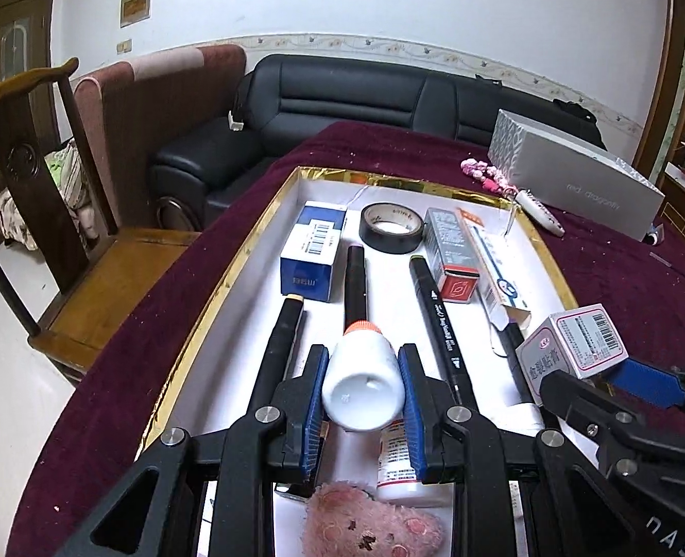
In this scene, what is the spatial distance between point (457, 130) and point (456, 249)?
1192mm

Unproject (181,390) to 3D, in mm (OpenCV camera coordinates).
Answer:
(-74, 50, 124)

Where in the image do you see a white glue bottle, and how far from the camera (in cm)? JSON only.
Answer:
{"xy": [364, 390], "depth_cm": 9.3}

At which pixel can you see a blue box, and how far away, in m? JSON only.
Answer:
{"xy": [312, 249], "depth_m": 0.202}

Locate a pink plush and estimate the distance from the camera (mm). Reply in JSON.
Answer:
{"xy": [369, 540], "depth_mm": 85}

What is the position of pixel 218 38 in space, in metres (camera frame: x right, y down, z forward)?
(-0.714, -1.324, 1.284)

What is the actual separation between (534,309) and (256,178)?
44.46 inches

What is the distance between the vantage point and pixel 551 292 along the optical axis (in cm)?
20.7

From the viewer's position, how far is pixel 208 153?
3.377 ft

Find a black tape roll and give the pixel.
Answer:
[392, 228]

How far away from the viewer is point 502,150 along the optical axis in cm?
42.4

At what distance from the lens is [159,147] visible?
1014 millimetres

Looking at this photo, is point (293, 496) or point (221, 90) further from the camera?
point (221, 90)

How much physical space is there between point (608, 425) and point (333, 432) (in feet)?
0.408

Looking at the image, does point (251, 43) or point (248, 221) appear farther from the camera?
point (251, 43)

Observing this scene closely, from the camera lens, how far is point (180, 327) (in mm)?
183

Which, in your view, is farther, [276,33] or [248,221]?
[276,33]

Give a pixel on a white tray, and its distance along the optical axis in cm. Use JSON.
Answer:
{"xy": [225, 282], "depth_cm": 16.9}

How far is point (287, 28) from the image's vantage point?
122.9cm

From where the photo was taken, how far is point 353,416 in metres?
0.093

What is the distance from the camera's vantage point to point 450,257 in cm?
22.1

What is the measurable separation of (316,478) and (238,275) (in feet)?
0.402
